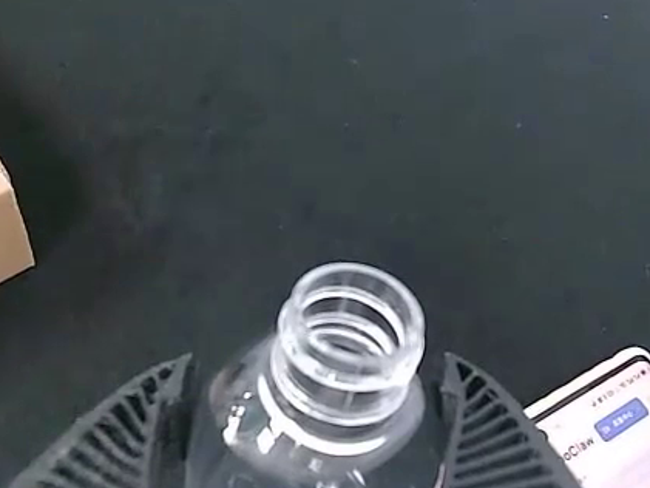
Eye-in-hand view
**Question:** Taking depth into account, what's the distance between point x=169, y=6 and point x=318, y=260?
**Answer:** about 5.2 inches

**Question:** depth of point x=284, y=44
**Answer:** about 12.0 inches

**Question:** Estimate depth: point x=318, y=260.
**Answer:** about 10.4 inches

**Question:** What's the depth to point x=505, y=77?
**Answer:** about 12.6 inches

